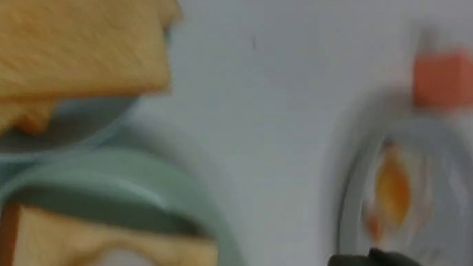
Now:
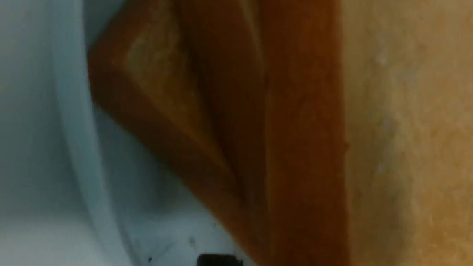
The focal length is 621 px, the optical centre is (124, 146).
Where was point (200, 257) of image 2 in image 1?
on the gripper
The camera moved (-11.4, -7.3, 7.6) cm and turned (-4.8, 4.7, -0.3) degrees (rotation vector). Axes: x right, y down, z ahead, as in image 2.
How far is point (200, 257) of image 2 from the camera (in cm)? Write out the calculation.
Same point in image 1: it moves with the camera, so can't triangulate
Estimated depth ≈ 11.2 cm
